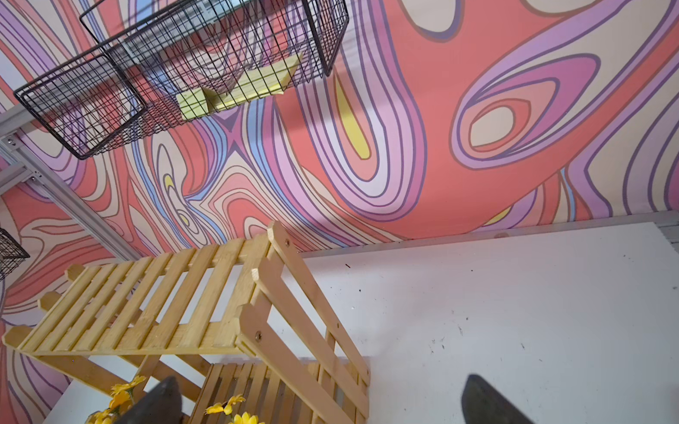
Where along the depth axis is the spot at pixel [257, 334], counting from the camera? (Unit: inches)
7.7

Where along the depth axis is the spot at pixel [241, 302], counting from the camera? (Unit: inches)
8.4

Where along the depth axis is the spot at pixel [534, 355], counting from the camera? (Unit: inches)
14.9

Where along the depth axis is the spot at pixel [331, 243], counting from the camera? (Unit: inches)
26.5

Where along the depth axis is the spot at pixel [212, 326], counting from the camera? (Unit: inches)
8.4

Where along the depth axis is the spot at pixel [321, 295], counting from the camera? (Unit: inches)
12.1

